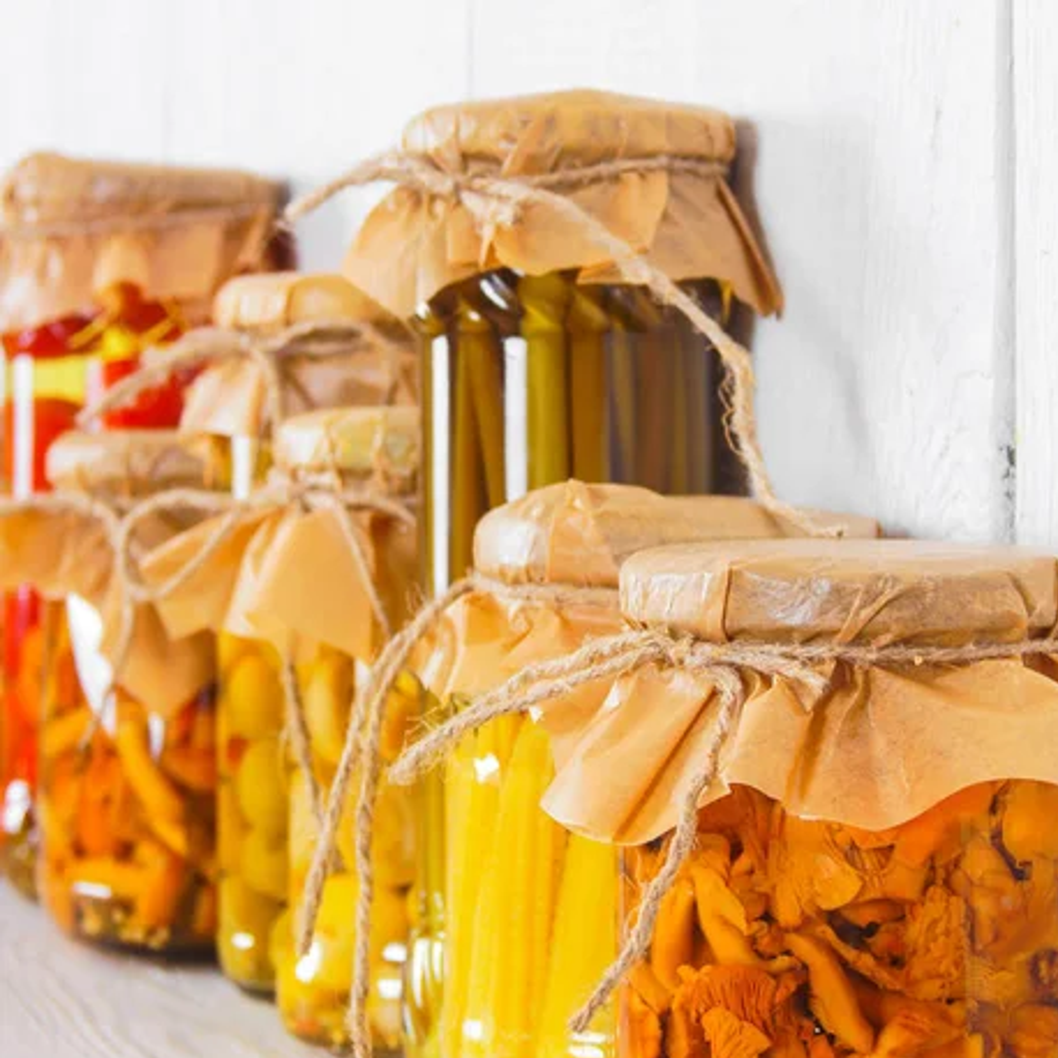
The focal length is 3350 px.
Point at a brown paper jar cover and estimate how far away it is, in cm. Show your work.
Pixel: (576, 560)
Edge pixels: (419, 652), (876, 523)
Size in pixels = √((876 - 419)² + (652 - 523)²) = 475 px
Physical size ≈ 9.1 cm
Depth = focal length × physical size / size in pixels = 3350 × 9.1 / 475 = 64.2 cm
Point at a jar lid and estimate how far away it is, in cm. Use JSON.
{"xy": [858, 590], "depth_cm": 56.0}
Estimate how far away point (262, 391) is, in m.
0.823
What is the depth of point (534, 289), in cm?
69.8
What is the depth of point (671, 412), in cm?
70.9
